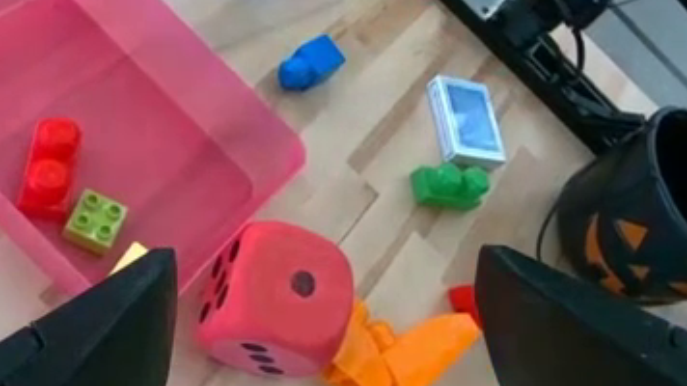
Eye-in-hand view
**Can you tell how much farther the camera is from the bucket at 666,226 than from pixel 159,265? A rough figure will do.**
Roughly 46 centimetres farther from the camera.

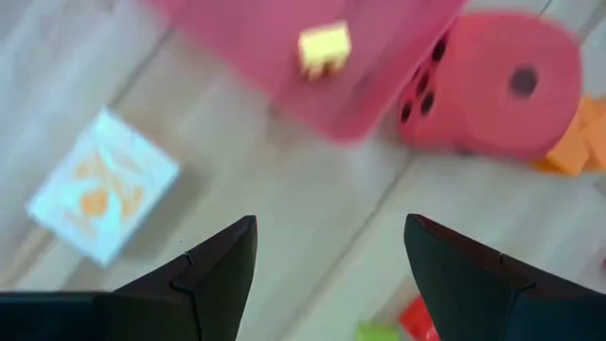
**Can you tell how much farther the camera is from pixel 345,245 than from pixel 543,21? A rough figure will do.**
Roughly 8 centimetres farther from the camera.

